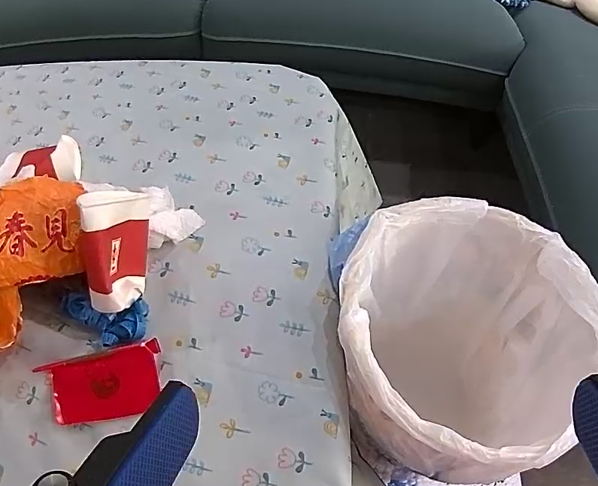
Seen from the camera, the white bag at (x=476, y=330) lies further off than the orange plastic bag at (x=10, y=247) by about 20.2cm.
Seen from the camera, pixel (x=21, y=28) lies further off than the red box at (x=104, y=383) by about 53.5cm.
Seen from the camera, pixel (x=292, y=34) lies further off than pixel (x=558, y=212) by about 22.8cm.
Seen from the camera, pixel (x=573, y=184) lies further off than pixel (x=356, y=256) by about 27.1cm.
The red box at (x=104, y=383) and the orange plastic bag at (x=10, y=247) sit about 12.5cm from each other.
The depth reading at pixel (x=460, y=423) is 47.6cm.
